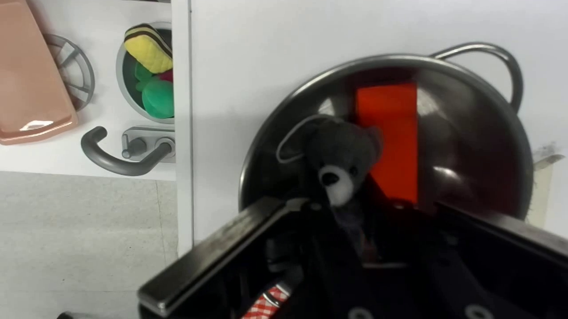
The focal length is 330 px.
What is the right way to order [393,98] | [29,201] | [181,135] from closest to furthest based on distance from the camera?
[393,98] < [181,135] < [29,201]

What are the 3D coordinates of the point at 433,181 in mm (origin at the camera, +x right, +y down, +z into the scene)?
(82, 12, 178)

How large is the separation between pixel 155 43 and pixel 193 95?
38.2 cm

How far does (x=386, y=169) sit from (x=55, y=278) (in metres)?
1.468

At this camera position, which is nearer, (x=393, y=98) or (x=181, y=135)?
(x=393, y=98)

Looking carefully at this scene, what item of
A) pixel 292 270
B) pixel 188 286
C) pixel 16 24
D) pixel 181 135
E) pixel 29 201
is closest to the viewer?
pixel 188 286

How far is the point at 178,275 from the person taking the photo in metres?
0.089

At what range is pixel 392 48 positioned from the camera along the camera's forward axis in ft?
0.560

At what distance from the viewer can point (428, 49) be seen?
0.560ft

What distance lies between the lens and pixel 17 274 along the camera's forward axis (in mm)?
1223

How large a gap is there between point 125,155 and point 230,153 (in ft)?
1.328

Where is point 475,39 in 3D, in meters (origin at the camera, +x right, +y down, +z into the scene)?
(0.100, -0.062, 0.168)

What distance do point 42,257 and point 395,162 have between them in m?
1.447

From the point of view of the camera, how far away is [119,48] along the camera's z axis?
0.534 meters

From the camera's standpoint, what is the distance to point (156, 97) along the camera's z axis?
538 millimetres

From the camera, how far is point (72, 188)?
3.660 ft

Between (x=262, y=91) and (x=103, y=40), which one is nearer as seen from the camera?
(x=262, y=91)

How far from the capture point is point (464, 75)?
0.434 ft

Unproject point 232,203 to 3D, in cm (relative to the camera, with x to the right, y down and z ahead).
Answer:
(-3.1, 2.6, 19.6)

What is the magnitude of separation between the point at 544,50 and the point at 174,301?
20.6cm

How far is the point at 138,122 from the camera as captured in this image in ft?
1.869

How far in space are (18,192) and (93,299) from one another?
48.0 centimetres

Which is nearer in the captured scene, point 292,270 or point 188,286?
point 188,286
